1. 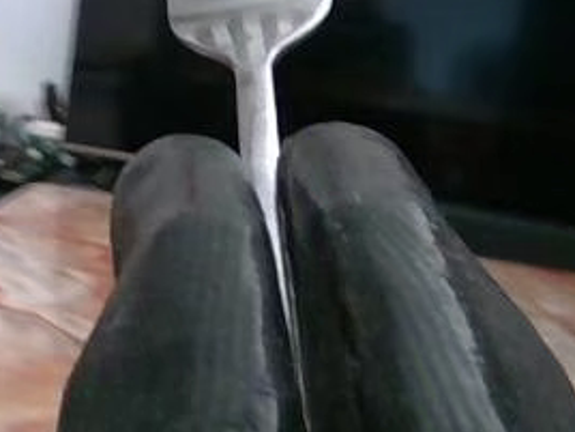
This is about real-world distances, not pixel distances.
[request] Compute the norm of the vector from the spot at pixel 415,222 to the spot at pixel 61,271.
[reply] Approx. 55.2cm
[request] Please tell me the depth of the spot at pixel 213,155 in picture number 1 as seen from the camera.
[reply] Approx. 9.4cm
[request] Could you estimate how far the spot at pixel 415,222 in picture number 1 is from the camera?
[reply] Approx. 7.6cm
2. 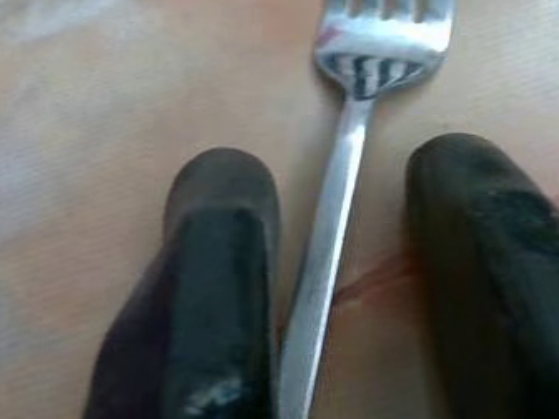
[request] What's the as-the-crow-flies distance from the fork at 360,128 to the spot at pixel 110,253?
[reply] Approx. 4.9cm
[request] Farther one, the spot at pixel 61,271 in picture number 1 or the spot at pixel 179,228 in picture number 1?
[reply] The spot at pixel 61,271 in picture number 1
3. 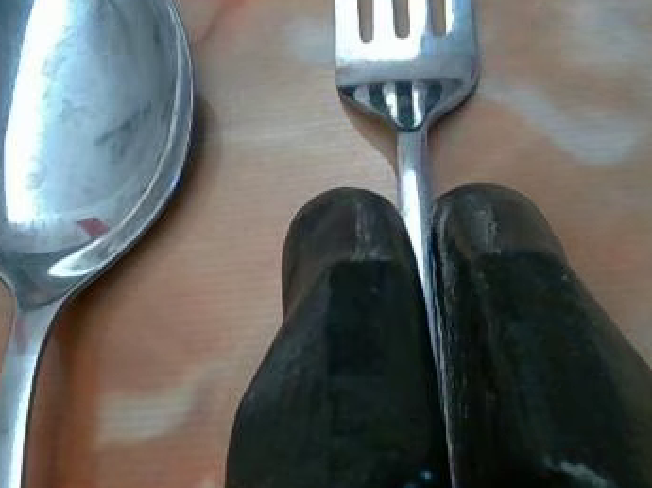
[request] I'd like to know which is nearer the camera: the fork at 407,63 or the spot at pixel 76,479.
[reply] The spot at pixel 76,479
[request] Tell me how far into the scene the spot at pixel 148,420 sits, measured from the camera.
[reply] Approx. 9.5cm
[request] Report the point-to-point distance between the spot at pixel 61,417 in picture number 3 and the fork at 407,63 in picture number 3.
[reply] Approx. 7.4cm
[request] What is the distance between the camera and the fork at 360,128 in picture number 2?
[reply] Approx. 11.9cm
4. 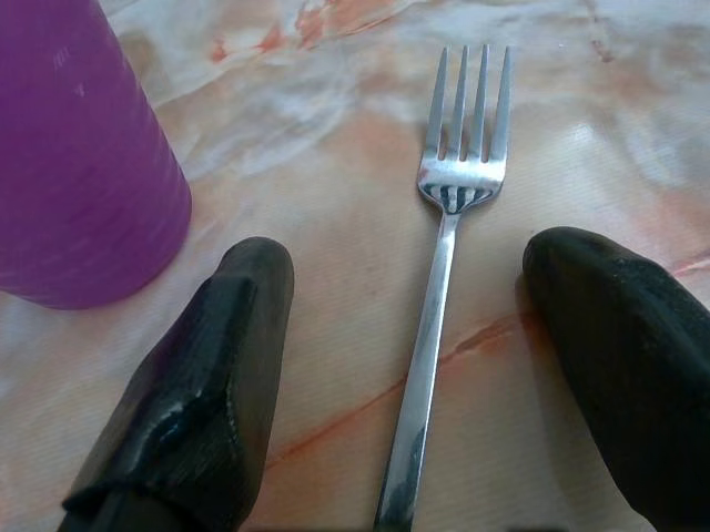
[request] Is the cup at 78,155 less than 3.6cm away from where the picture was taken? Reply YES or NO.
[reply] NO
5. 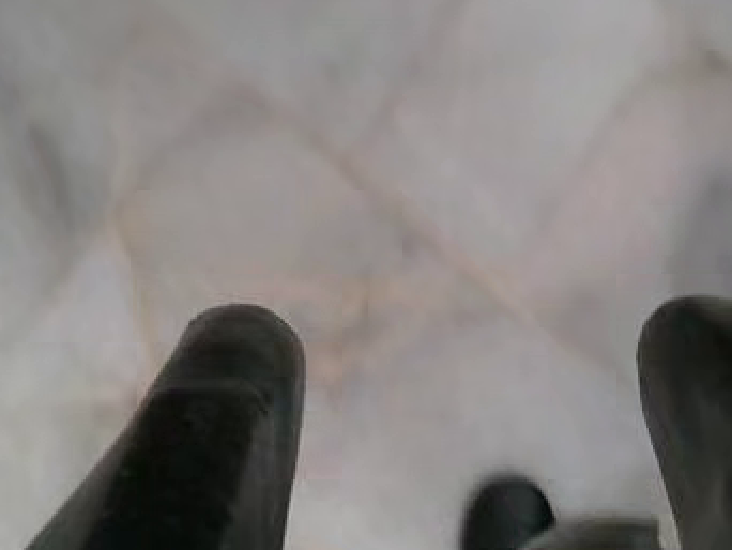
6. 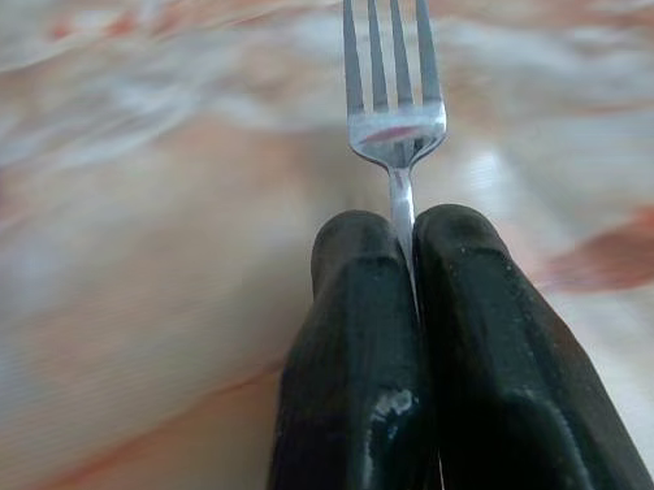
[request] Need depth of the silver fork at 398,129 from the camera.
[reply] Approx. 12.8cm
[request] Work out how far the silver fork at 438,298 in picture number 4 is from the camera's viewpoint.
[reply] Approx. 9.8cm
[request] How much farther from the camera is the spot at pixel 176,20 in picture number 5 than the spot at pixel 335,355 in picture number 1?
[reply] 57.7cm
